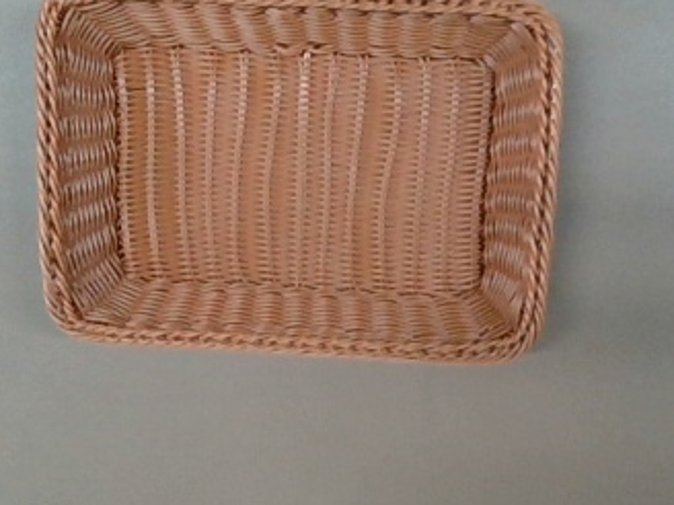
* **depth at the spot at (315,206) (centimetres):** 59.3
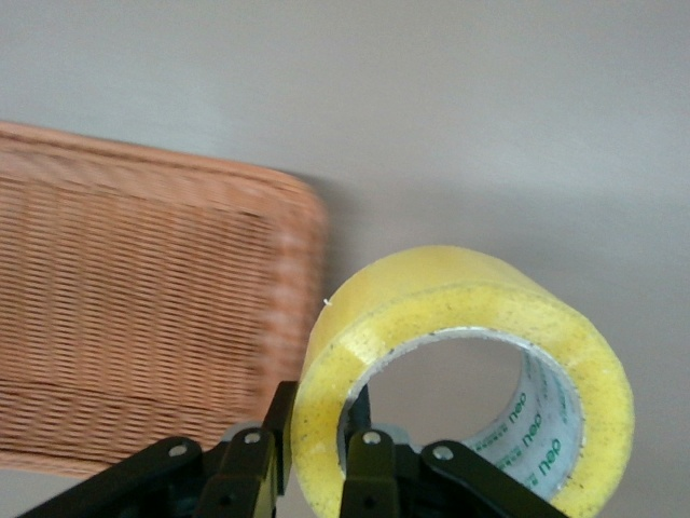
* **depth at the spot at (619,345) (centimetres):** 36.6
